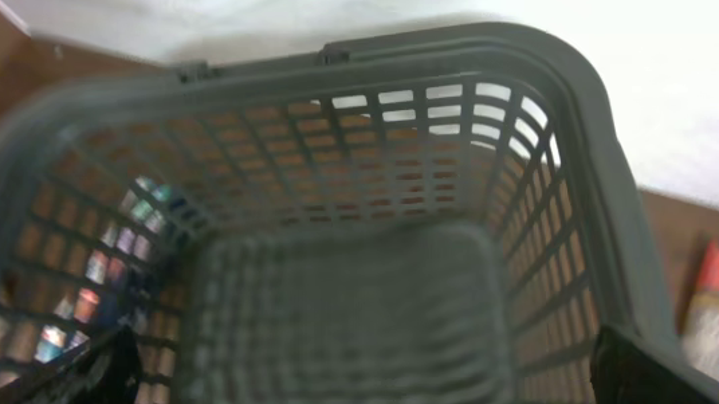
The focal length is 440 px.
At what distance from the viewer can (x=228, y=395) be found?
46.2cm

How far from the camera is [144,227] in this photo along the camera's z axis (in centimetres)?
44.6

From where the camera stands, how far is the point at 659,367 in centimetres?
7.1

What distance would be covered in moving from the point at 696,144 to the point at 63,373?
51.7 cm

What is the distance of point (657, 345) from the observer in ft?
0.633

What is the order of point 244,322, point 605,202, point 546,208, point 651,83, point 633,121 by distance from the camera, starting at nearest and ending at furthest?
point 605,202, point 546,208, point 651,83, point 633,121, point 244,322

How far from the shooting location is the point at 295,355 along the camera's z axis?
46.7 cm

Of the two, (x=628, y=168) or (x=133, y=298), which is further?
(x=133, y=298)

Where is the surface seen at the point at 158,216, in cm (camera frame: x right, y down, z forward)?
(-20.8, 1.5, 45.8)

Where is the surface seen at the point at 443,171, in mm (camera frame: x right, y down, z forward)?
(80, -30, 414)

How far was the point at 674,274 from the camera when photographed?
1.510ft

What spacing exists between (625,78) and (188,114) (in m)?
0.380

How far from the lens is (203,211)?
1.595ft

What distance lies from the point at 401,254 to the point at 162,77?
29.7 cm

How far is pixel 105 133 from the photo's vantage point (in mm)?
360

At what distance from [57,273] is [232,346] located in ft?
0.632

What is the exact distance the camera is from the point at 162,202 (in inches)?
17.69

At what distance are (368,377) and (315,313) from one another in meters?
0.088

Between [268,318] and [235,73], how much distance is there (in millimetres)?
278

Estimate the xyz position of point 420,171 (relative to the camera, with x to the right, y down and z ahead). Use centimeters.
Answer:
(5.9, -3.0, 41.6)

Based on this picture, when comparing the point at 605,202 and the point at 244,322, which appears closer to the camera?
the point at 605,202

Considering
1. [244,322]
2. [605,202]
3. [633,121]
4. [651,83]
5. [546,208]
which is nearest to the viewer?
[605,202]

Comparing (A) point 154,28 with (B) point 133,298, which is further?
(A) point 154,28
